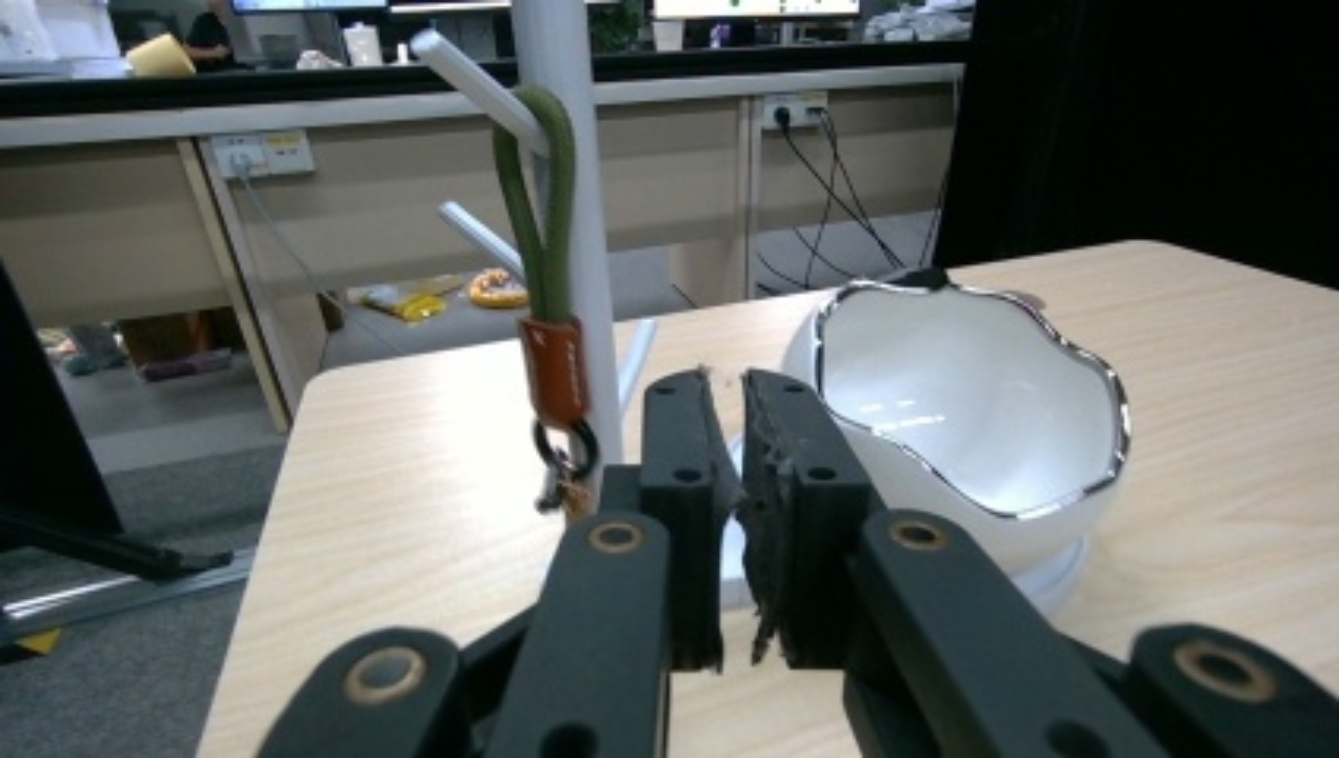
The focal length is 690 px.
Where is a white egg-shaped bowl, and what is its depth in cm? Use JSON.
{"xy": [977, 409], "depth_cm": 32.6}
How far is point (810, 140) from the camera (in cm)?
173.0
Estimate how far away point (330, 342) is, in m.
2.066
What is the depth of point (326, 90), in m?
1.241
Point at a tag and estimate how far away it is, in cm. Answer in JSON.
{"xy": [551, 339], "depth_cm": 20.2}
